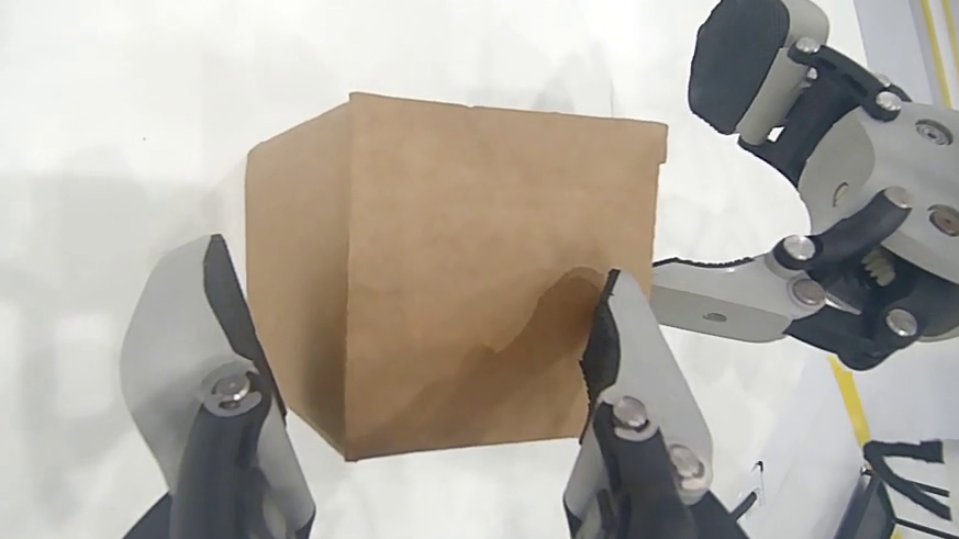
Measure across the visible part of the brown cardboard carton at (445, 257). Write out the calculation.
Real size ≈ 7.7 cm
Edge pixels: (427, 449), (461, 105)
Size in pixels = √((461 - 427)² + (449 - 105)²) = 346 px
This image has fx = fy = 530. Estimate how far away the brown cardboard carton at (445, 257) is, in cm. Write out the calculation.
Depth = focal length × real size / size in pixels = 530 × 7.7 / 346 = 11.8 cm
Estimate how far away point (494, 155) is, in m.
0.114
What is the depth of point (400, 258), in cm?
11.0
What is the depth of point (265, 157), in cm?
15.9
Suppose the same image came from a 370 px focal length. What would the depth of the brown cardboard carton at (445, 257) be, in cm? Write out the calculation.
Depth = focal length × real size / size in pixels = 370 × 7.7 / 346 = 8.2 cm
